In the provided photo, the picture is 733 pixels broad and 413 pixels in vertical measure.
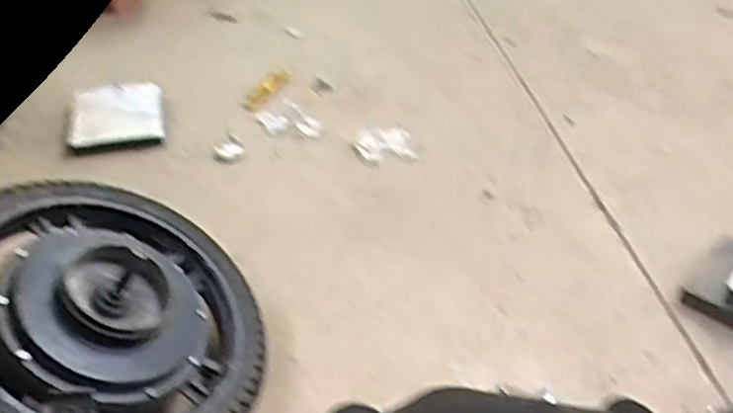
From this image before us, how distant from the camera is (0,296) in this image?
766mm

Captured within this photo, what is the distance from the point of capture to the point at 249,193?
4.050ft

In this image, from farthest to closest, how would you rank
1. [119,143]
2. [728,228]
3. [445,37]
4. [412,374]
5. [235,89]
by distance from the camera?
1. [445,37]
2. [235,89]
3. [119,143]
4. [728,228]
5. [412,374]

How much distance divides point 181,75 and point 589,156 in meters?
0.81

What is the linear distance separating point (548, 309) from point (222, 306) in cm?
43.0

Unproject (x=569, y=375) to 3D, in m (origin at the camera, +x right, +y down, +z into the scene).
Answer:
(0.247, 0.206, 0.917)

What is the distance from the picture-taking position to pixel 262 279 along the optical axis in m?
1.06

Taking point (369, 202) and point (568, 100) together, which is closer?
point (369, 202)

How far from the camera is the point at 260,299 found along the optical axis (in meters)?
1.03

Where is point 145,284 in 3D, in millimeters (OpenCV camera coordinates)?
(-247, 87, 845)

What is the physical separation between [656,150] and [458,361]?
614 mm

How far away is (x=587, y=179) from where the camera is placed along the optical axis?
49.43 inches

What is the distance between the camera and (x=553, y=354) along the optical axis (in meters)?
0.95

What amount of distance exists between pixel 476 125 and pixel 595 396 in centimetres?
63.2

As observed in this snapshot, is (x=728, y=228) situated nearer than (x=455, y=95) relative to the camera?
Yes

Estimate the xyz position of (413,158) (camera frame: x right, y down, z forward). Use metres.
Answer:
(0.081, -0.082, 1.299)

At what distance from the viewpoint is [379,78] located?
160.4 centimetres

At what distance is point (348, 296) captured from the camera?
102.3 cm

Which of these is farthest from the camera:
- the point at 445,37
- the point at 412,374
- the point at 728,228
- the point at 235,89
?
the point at 445,37

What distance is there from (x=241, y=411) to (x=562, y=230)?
0.57 metres

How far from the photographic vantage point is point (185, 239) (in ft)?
3.13

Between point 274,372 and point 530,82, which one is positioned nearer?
point 274,372

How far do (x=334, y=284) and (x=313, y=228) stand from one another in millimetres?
131
